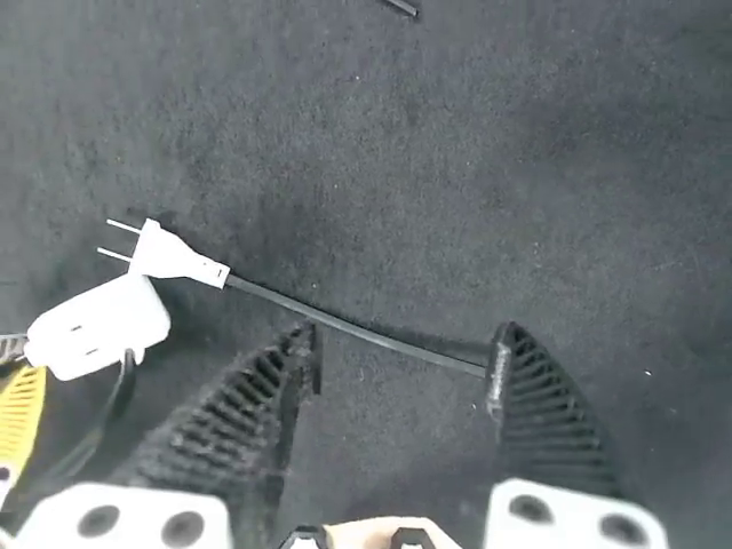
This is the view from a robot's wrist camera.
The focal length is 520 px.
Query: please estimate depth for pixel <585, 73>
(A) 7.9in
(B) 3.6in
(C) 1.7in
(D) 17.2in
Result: A
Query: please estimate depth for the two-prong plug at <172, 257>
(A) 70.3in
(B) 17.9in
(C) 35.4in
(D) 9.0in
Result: D
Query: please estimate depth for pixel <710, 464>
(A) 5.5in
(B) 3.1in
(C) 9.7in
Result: C
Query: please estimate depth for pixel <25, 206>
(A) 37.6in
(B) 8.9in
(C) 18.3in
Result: B
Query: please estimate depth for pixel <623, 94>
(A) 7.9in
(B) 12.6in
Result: A
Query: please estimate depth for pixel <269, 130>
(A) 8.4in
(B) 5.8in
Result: A
